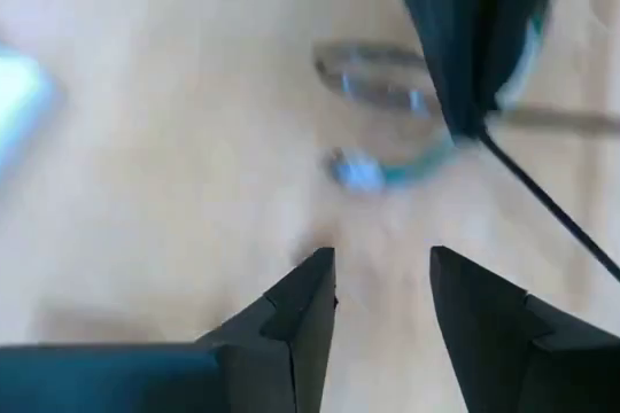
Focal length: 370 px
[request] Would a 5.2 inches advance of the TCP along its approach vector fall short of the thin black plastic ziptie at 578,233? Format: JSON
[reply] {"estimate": false}
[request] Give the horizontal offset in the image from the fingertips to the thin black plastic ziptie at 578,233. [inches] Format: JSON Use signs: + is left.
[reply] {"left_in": -4.0}
